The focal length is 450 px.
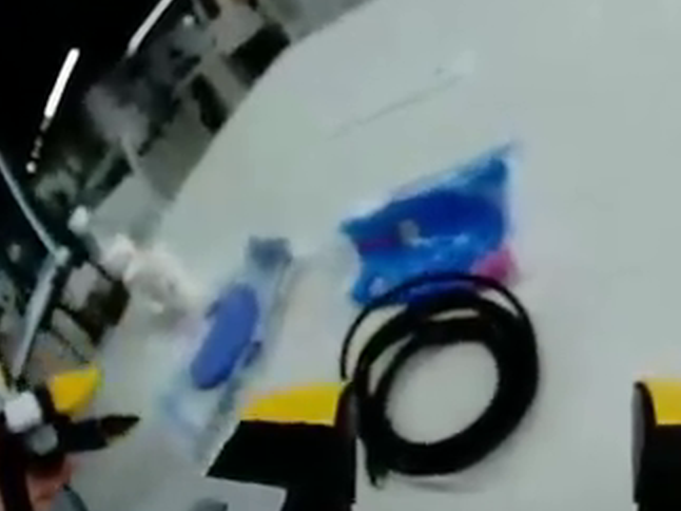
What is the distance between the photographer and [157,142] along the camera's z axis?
15.181 feet

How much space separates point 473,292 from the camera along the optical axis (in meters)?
0.24

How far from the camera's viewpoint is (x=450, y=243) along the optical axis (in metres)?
0.27

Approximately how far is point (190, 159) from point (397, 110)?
4.67 metres

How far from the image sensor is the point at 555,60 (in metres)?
0.33

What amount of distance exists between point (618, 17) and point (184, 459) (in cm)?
56.4

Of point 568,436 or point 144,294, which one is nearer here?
point 568,436

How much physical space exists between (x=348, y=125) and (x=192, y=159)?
457.9cm

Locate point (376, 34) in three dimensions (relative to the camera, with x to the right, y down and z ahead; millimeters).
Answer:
(47, -380, 714)

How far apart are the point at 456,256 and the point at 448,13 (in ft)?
1.52

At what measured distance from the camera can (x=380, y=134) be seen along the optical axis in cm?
45.5

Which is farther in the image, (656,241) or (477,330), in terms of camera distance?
(477,330)

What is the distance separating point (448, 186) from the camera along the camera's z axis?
272 mm

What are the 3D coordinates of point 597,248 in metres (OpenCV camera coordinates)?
(0.134, -0.001, 0.208)

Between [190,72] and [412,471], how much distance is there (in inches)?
198.80

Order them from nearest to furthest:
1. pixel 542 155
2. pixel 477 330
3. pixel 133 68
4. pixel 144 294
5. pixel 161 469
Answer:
pixel 477 330
pixel 542 155
pixel 161 469
pixel 144 294
pixel 133 68

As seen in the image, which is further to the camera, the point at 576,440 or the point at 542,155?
the point at 542,155

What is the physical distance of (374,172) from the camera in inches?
16.36

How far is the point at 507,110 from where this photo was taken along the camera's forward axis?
33.0 centimetres

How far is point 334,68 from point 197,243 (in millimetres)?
376

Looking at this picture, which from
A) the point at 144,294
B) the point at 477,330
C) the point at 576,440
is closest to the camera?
the point at 576,440

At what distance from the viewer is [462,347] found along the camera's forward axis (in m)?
0.24

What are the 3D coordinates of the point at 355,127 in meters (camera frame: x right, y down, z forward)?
(0.014, -0.147, 0.509)
